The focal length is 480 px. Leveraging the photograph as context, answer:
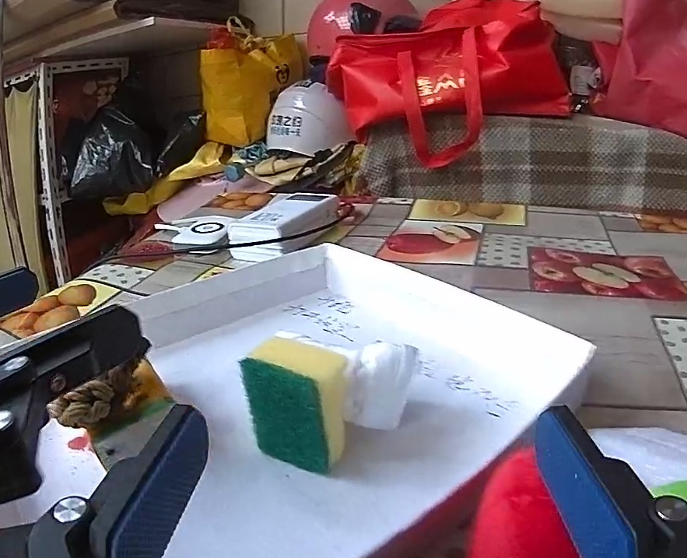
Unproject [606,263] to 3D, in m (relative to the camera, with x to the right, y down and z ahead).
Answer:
(0.277, -0.017, 0.454)

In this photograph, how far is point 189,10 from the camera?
91.4cm

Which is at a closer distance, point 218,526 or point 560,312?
point 218,526

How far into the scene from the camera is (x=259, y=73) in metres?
0.961

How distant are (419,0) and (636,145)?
53.9cm

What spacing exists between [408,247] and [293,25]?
34.67 inches

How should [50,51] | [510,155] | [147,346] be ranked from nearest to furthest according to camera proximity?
1. [147,346]
2. [510,155]
3. [50,51]

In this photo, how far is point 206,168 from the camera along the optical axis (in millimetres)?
999

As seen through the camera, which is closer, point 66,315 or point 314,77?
point 66,315

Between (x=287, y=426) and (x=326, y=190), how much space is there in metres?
0.755

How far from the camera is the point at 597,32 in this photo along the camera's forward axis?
71.2cm

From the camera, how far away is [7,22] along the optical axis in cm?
70.8

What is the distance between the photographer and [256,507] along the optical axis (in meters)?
0.202

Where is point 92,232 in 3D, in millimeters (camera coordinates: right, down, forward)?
(-673, -124, 1155)

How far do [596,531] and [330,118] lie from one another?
3.109 feet

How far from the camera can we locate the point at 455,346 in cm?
31.7

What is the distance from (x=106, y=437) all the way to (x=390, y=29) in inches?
34.39

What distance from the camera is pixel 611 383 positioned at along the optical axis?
0.272m

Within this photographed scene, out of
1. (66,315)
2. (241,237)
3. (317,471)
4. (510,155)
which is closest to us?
(317,471)

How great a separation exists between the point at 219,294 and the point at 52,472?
19.1 centimetres

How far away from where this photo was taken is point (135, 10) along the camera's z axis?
0.758 meters

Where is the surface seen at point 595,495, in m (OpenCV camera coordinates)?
(0.048, 0.042, 0.077)

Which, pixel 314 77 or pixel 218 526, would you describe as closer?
pixel 218 526
